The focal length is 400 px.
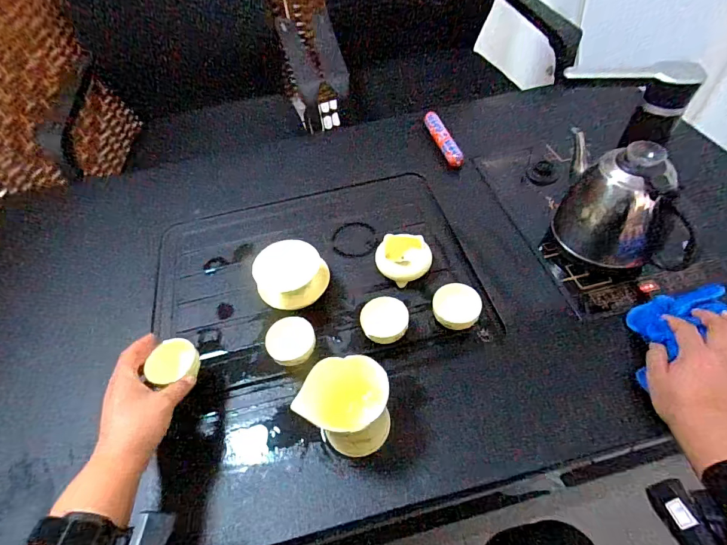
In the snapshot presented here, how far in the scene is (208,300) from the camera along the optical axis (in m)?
0.589

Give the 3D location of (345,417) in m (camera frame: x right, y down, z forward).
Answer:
(-0.017, 0.136, 0.374)

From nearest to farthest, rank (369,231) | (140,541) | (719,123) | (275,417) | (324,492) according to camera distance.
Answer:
(140,541)
(324,492)
(275,417)
(369,231)
(719,123)

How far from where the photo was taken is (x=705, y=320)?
0.447 meters

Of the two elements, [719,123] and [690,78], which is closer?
[690,78]

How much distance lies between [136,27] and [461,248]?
0.986 metres

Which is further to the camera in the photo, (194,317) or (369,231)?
(369,231)

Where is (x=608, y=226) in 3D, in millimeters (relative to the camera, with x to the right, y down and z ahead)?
(325, -61, 528)

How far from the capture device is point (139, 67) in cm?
100.9

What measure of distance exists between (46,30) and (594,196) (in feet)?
3.840

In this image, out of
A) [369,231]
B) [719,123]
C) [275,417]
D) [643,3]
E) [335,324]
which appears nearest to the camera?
[275,417]

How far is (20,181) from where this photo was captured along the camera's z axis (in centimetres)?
93.0

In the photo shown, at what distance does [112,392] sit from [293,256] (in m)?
0.261

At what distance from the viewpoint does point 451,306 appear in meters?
0.505

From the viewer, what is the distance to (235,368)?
515mm

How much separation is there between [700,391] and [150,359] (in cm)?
59.6

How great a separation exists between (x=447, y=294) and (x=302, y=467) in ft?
0.879

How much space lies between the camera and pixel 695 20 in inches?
33.69

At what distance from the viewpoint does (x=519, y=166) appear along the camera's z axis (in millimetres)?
708

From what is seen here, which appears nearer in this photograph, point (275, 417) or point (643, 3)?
point (275, 417)

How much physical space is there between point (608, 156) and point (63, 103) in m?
1.177

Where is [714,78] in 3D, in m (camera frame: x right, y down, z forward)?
(0.743, -0.411, 0.842)

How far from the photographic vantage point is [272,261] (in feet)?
1.783
